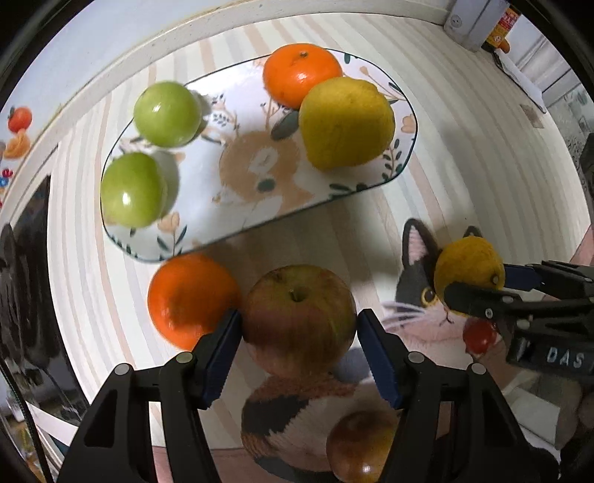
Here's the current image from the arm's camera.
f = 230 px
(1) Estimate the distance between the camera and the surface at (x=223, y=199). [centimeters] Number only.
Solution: 16
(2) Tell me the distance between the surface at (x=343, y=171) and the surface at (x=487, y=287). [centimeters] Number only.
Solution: 13
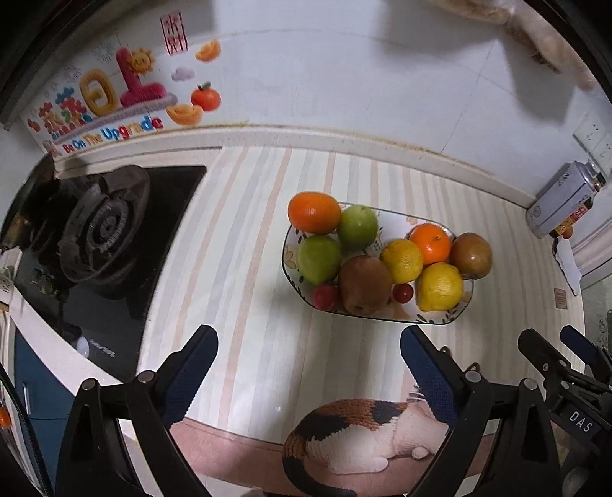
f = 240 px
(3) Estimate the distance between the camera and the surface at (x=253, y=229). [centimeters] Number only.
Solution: 34
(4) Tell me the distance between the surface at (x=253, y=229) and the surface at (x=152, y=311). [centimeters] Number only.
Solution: 20
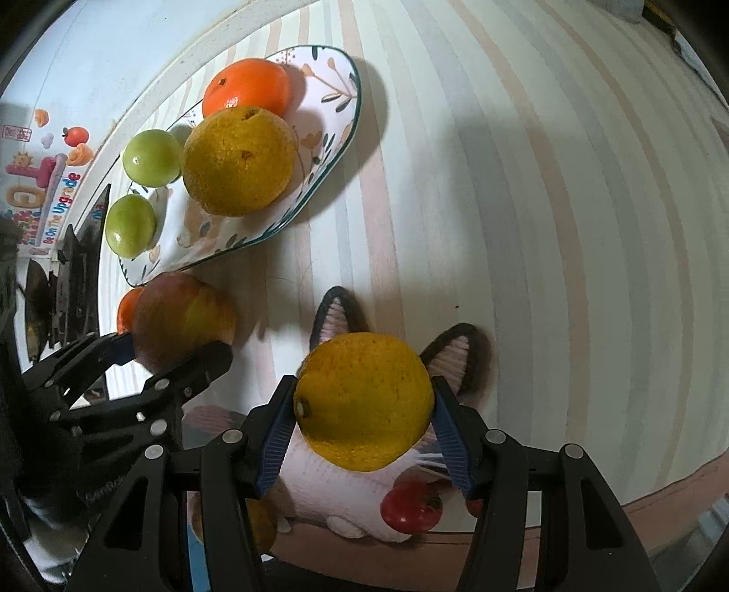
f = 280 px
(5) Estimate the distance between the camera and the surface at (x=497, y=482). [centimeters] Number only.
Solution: 5
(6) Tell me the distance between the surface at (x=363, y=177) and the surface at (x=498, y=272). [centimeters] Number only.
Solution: 9
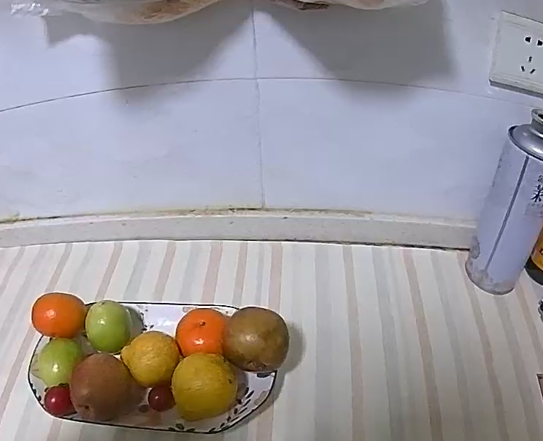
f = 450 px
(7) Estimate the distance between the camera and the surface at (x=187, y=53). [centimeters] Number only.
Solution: 47
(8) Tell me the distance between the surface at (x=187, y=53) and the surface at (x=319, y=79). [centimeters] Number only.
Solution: 14
